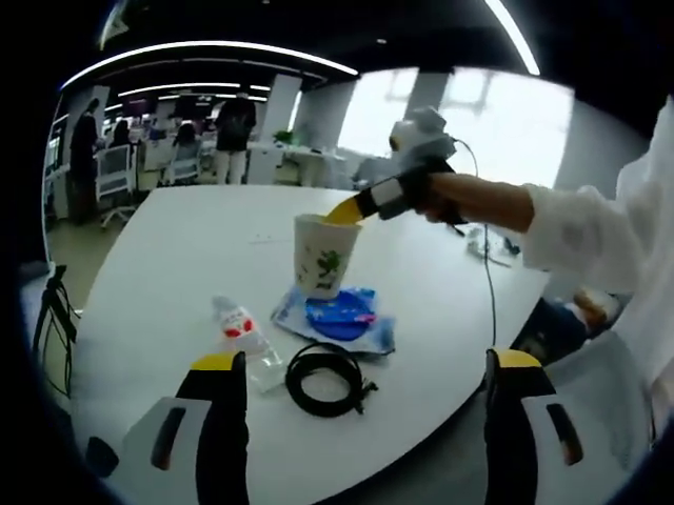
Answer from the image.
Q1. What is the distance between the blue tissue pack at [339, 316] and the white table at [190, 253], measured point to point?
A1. Roughly 15.8in in a straight line.

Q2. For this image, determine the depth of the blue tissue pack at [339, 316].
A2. Around 15.4in.

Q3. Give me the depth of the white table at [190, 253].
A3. 17.2in from the camera.

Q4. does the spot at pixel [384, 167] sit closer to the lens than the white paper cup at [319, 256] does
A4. No.

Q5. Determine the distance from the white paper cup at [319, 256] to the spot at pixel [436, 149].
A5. Somewhere around 7.2in.

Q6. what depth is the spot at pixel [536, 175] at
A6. 67.4in from the camera.

